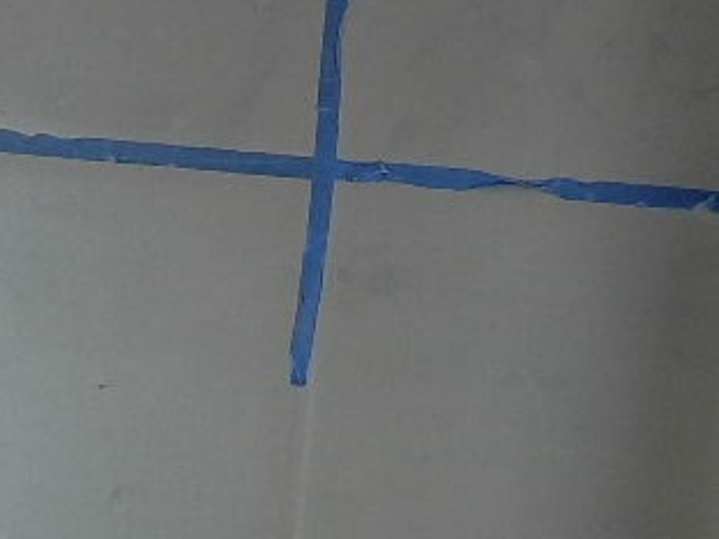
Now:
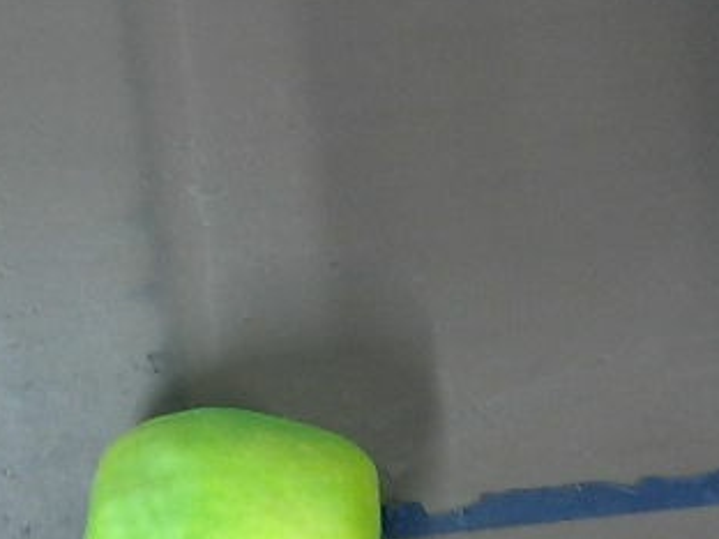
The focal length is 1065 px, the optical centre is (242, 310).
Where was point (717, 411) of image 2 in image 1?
[86, 102]
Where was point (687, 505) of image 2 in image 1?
[61, 156]
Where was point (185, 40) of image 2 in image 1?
out of view
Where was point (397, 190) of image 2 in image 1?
out of view
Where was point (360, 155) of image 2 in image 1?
out of view
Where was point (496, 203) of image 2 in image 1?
out of view
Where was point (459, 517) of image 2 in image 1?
out of view
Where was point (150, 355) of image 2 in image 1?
out of view
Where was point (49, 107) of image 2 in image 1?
out of view
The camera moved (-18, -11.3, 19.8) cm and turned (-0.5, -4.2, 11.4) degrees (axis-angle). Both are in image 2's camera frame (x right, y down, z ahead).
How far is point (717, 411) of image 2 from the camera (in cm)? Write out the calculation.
Same point in image 1: (86, 102)
Lens distortion: small
With the camera's turn undone = (86, 102) rotated by (0.5, 4.2, -11.4) degrees = (126, 121)
Shift in x = 126 - 717 = -591 px
Pixels from centre = 126 - 242 = -116 px
Depth = (focal length × move right - pixels from centre × move ahead) / shift = (1065 × (-18) - (-116) × 19.8) / (-591) = (-19170 - (-2296.8)) / (-591) = -16873.2 / (-591) = 28.6 cm
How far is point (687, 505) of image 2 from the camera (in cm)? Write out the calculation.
Same point in image 1: (61, 156)
Lens distortion: small
With the camera's turn undone = (61, 156) rotated by (0.5, 4.2, -11.4) degrees = (112, 179)
Shift in x = 112 - 687 = -575 px
Pixels from centre = 112 - 242 = -130 px
Depth = (focal length × move right - pixels from centre × move ahead) / shift = (1065 × (-18) - (-130) × 19.8) / (-575) = (-19170 - (-2574)) / (-575) = -16596 / (-575) = 28.9 cm
